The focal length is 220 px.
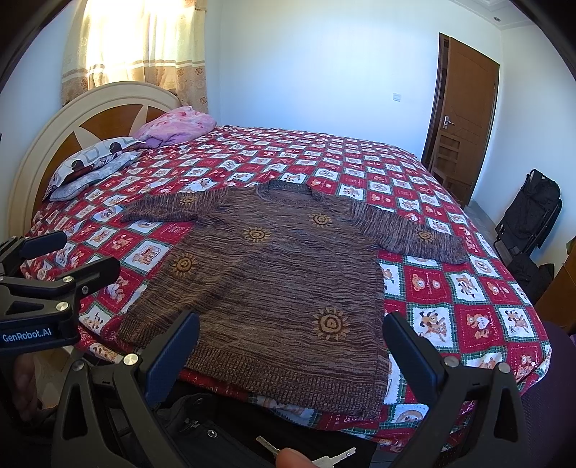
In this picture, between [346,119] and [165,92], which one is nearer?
[165,92]

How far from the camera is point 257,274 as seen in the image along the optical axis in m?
0.369

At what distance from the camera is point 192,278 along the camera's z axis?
359 mm

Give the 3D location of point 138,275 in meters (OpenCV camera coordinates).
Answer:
(-0.289, 0.054, 0.348)

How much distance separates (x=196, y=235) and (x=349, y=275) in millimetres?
318

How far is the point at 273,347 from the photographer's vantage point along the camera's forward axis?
0.270 metres

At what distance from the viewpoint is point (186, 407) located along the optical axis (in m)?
0.201

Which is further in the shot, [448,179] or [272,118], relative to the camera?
[272,118]

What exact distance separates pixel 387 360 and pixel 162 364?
0.897ft

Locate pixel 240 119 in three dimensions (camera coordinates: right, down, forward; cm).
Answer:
(-59.2, -154.7, 230.2)

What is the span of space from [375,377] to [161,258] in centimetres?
42.2

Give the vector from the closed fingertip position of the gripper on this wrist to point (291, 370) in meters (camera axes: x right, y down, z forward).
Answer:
(0.001, 0.115, 0.113)

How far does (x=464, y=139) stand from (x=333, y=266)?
2.618m

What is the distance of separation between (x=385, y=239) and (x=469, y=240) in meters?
0.290

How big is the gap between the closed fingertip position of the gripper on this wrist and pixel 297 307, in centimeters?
20.5

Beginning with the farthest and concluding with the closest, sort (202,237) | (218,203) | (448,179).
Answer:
1. (448,179)
2. (218,203)
3. (202,237)

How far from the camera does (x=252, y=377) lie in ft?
0.766

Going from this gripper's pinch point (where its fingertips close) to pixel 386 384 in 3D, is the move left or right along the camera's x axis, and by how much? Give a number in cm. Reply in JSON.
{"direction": "right", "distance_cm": 11.8}

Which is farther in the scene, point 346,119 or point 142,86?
point 346,119

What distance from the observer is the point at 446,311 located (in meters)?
0.297

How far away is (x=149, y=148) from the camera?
3.622 ft

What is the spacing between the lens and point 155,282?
34.4 centimetres

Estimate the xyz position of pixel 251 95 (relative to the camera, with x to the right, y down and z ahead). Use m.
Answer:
(-0.449, -1.766, 2.109)

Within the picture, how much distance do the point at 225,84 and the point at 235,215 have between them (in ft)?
8.285

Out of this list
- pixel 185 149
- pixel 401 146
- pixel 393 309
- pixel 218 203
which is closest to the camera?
pixel 393 309

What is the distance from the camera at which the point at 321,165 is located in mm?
800

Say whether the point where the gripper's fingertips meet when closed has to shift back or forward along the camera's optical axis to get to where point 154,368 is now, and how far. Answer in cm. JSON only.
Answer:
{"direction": "back", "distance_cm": 6.5}
